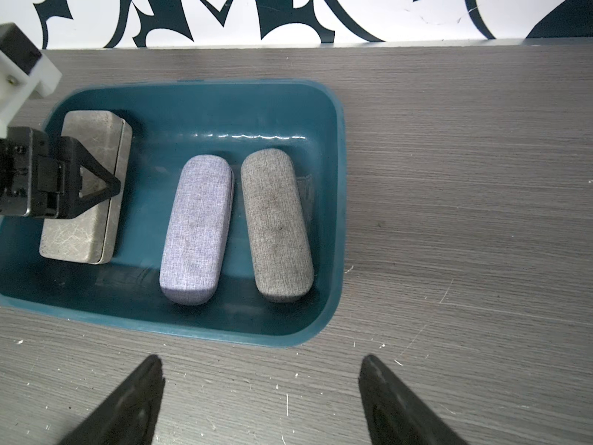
gripper approach distance the dark teal tray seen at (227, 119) ... 26.7 cm
wrist-cam TCP alignment to the dark teal tray ... Left: 5.5 cm; up: 5.7 cm
